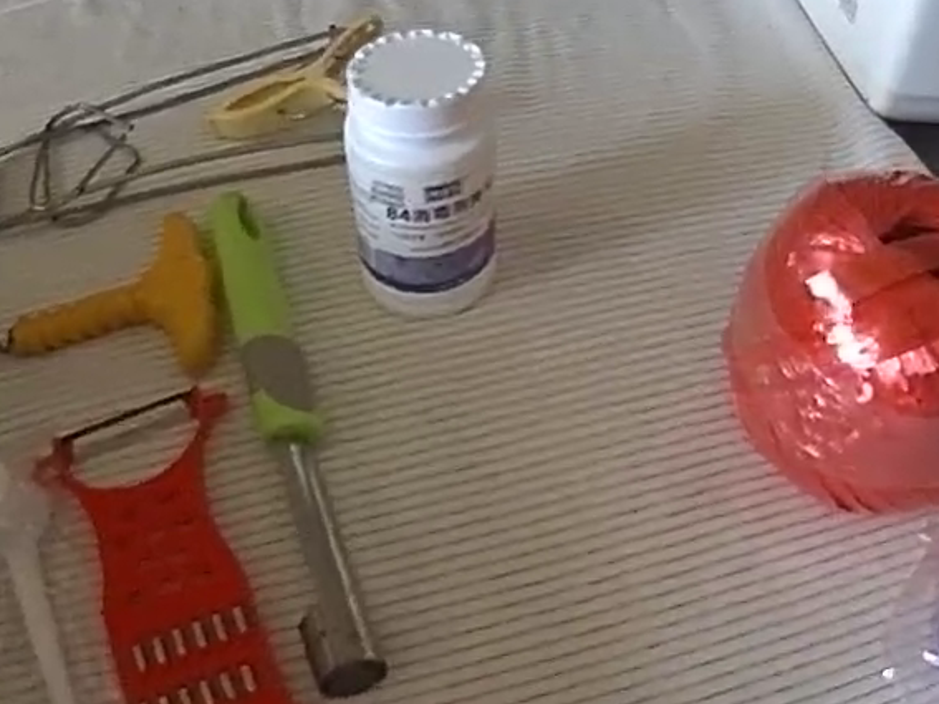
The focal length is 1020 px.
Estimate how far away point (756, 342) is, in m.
0.295
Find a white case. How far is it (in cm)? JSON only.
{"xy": [938, 9], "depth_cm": 37.0}
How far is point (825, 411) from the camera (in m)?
0.276
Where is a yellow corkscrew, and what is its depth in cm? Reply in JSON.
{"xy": [126, 305], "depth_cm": 33.8}
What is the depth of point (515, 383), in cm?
34.1
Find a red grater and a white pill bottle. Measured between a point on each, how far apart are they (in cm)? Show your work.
Red grater: at (192, 615), depth: about 27.9 cm
White pill bottle: at (421, 171), depth: about 29.7 cm
Offset across the image: about 14.7 cm
Depth offset = 29.7 - 27.9 = 1.8 cm
Straight-line distance = sqrt(offset across the image^2 + depth offset^2) = sqrt(14.7^2 + 1.8^2) = 14.8 cm
